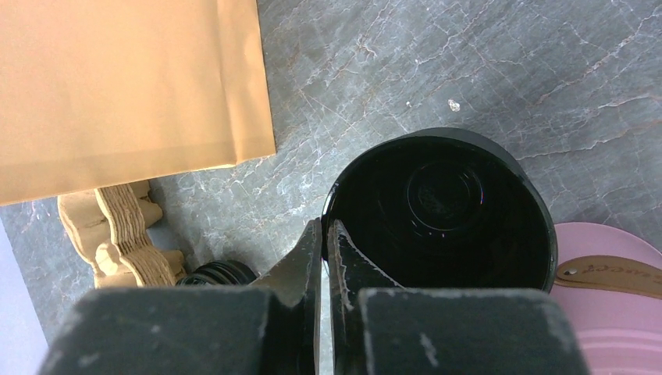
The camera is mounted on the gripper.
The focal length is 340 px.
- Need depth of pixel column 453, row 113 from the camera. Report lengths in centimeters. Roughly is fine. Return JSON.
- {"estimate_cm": 25}
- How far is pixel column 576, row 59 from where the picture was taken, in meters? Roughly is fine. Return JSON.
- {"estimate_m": 0.21}
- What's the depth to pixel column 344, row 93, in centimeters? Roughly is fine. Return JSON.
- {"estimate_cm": 29}
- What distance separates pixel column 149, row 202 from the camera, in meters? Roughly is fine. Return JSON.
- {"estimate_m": 0.44}
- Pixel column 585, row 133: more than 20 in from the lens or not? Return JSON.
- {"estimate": false}
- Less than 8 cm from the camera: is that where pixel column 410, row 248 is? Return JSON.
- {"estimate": false}
